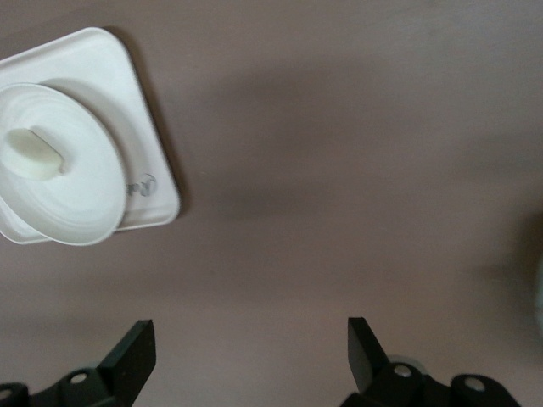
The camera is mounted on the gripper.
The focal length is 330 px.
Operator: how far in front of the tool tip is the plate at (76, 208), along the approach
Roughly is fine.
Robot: About 0.27 m.
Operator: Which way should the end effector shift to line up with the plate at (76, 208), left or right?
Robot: Left.
